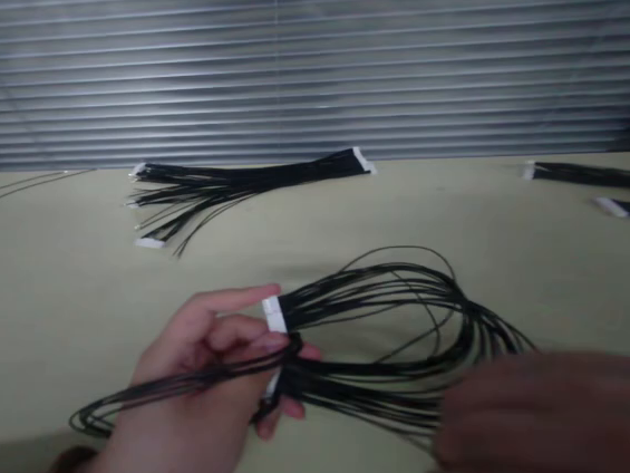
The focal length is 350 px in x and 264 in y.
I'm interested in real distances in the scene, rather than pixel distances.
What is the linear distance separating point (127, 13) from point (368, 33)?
280 mm

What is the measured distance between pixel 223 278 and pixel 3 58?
0.452 meters

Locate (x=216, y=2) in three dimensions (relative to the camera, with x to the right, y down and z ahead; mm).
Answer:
(-104, -342, 324)

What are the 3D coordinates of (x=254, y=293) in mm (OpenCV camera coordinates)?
(-34, 39, 195)

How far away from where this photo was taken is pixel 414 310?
0.288 metres

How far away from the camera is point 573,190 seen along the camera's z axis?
464 mm

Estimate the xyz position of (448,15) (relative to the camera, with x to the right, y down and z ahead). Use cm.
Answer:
(14.3, -32.2, 38.1)

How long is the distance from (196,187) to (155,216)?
7.9 cm

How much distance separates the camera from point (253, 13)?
13.48 inches

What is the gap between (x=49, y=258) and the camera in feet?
0.993

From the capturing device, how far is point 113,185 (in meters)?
0.415

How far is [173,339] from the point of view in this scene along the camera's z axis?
0.574 ft

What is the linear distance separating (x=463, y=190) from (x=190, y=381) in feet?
1.333

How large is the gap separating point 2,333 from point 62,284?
6.0cm

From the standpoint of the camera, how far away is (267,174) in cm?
45.8

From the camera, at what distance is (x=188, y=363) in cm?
17.6

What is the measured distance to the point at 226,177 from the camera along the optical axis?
0.445 m
